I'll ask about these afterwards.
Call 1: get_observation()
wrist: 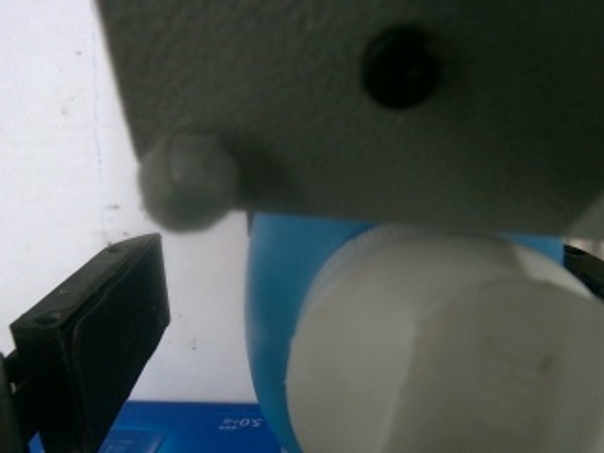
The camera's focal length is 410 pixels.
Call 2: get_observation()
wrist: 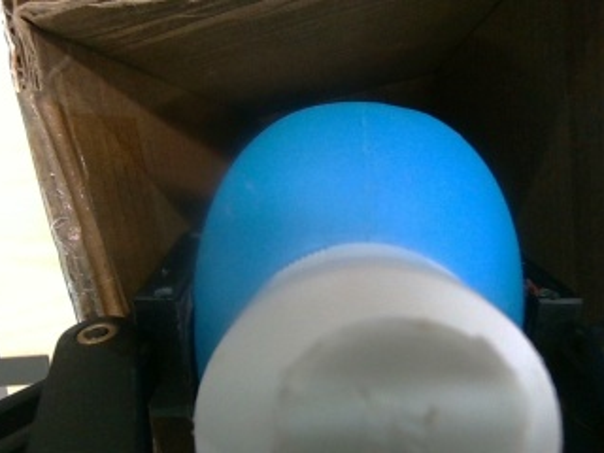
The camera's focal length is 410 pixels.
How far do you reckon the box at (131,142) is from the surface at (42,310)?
about 9.8 inches

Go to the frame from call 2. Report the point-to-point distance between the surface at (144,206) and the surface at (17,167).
about 9.4 inches

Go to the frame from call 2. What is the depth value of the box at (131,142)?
about 3.6 inches

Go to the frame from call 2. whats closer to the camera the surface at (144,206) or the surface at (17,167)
the surface at (144,206)

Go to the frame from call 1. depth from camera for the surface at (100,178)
about 13.2 inches

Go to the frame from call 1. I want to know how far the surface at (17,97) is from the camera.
about 12.9 inches

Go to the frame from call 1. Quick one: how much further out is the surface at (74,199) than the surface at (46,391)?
about 10.9 inches

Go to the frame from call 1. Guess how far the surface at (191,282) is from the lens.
about 13.7 inches

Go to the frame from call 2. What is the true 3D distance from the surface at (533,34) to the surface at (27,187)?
about 11.5 inches

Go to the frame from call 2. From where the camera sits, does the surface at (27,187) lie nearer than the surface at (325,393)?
no

